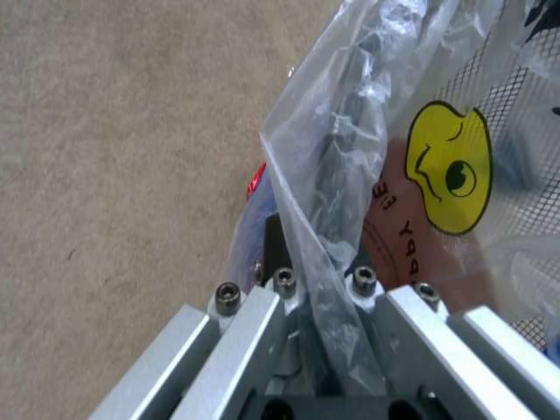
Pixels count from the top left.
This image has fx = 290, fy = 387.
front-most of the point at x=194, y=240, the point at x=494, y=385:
point at x=494, y=385
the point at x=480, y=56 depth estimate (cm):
14.7
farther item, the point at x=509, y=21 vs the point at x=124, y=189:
point at x=124, y=189
